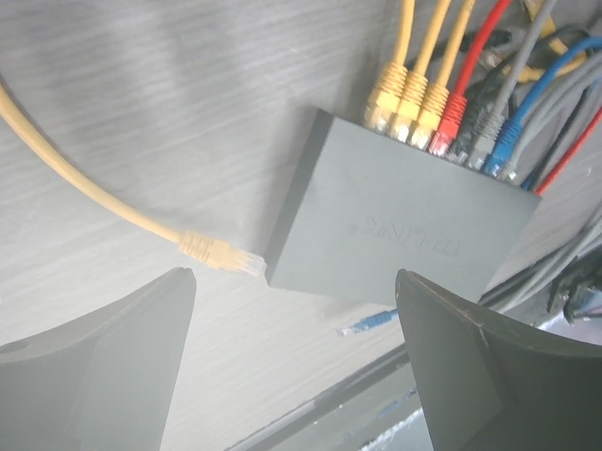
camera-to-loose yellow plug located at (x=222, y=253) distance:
186 millimeters
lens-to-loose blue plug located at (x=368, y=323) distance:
280 millimeters
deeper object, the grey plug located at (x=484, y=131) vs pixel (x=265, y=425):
Pixel (x=265, y=425)
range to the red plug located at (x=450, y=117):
204 millimeters
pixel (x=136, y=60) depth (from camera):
150 millimeters
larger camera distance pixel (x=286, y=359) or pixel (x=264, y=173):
Pixel (x=286, y=359)
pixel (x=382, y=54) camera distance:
201 millimeters
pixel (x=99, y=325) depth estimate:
89 millimeters
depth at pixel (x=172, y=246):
197 millimeters
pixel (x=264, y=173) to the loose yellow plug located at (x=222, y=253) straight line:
50 millimeters
